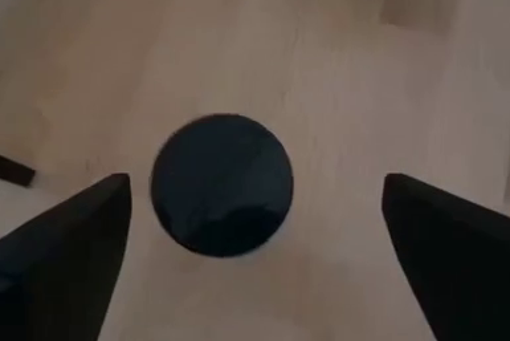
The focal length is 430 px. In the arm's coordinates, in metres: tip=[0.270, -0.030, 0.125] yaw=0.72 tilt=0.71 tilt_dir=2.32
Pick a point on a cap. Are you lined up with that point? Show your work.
Cap: at (223, 185)
Spot straight below the gripper: (256, 208)
Gap right in the image ≈ -0.010 m
Gap up in the image ≈ 0.006 m
Image right, in the arm's axes = (cos(yaw), sin(yaw)) = (cos(0.72), sin(0.72)) = (0.752, 0.659)
Image up, in the arm's axes = (-sin(yaw), cos(yaw)) = (-0.659, 0.752)
Move = gap right * image right + gap up * image up = -0.010 * (0.752, 0.659) + 0.006 * (-0.659, 0.752) = (-0.011, -0.002) m
New position = tip + move = (0.270, -0.030) + (-0.011, -0.002) = (0.259, -0.032) m
Distance to move = sqrt((-0.011)^2 + (-0.002)^2) = 0.011 m
Lined up (within 0.02 m)? 0.011 < 0.02, so yes
